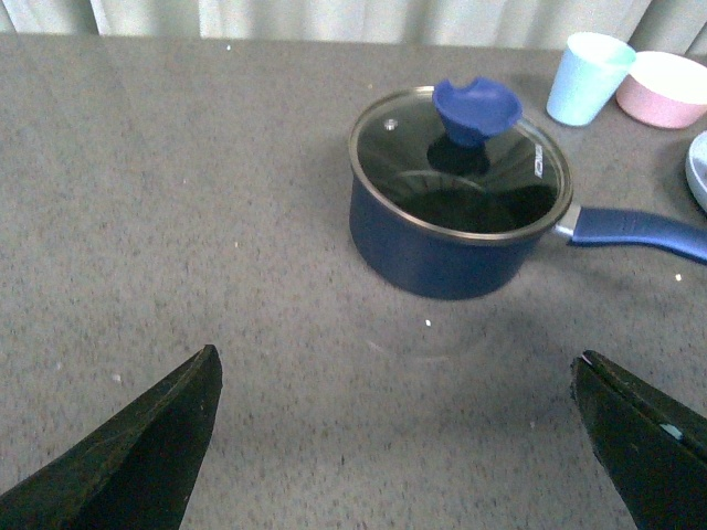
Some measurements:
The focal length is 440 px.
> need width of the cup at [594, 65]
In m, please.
Probably around 0.065 m.
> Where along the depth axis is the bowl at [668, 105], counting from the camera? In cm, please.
Somewhere near 51.0 cm.
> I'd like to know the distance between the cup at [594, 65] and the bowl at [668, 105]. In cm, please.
About 12.9 cm.
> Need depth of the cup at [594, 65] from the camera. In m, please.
Approximately 0.458 m.
